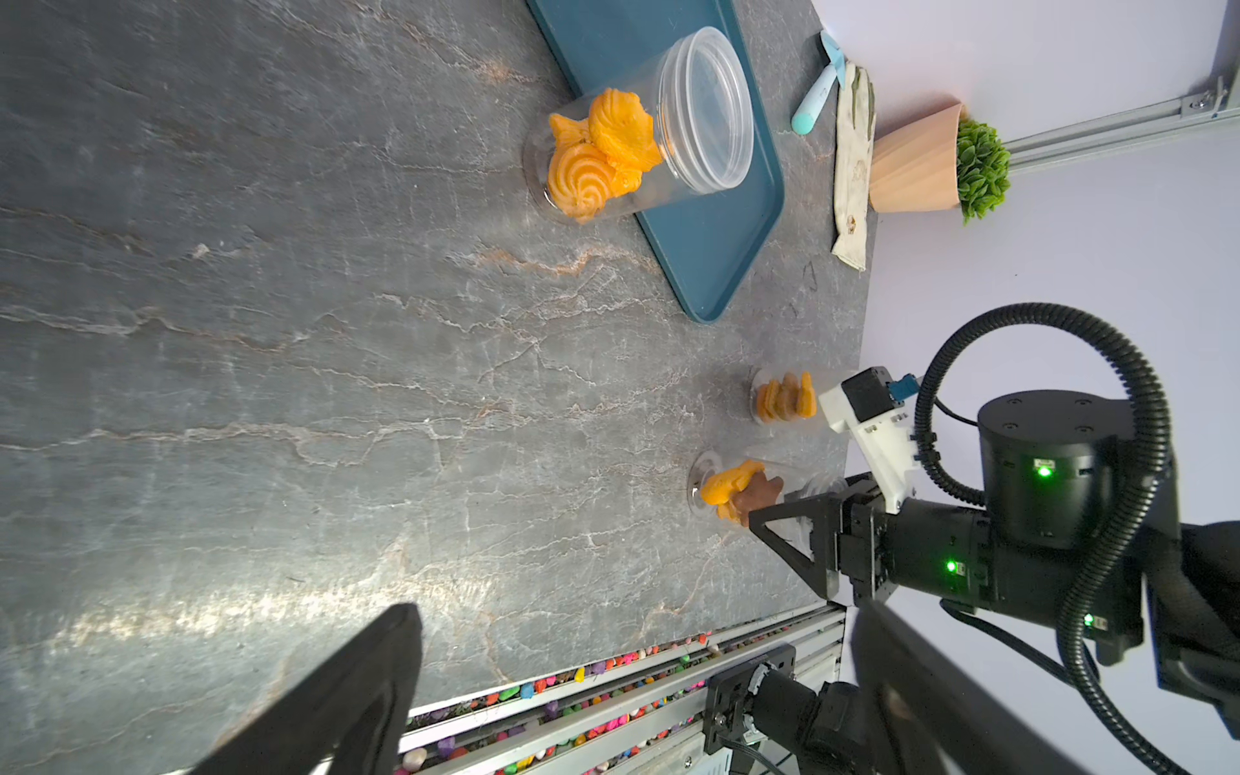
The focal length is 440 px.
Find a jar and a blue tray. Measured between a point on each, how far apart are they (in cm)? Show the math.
Jar: pixel (651, 141), depth ≈ 21.5 cm
Blue tray: pixel (708, 232), depth ≈ 39.5 cm
Offset across the image ≈ 6.4 cm
Depth offset = 39.5 - 21.5 = 18.0 cm
Total distance = √(offset across the image² + depth offset²) = √(6.4² + 18.0²) = 19.1 cm
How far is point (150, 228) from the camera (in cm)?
16.0
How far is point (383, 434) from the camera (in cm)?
21.9
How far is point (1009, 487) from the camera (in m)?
0.210
